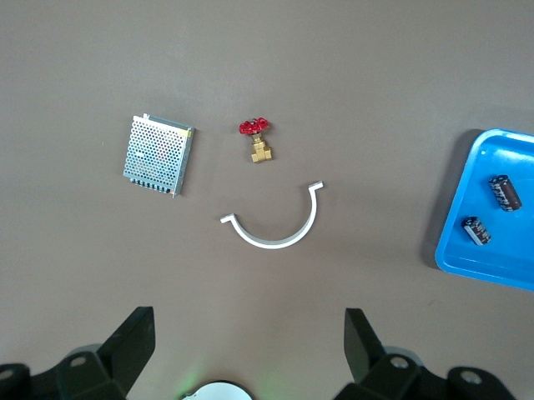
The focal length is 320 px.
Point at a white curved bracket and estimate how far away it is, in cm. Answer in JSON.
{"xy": [271, 245], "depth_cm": 60.7}
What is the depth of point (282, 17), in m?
0.55
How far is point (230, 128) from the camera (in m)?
0.59
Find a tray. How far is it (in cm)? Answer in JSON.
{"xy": [499, 152], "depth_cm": 56.6}
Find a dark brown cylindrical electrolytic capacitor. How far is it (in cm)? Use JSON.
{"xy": [501, 185], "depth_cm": 55.4}
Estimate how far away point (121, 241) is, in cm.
64.6
